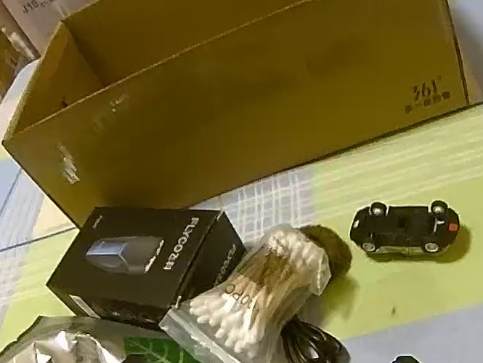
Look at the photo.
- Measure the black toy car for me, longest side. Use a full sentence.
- In real life, the black toy car is about 0.066 meters long.
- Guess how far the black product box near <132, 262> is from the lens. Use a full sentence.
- Along the camera's viewing axis, the black product box near <132, 262> is 0.355 meters out.
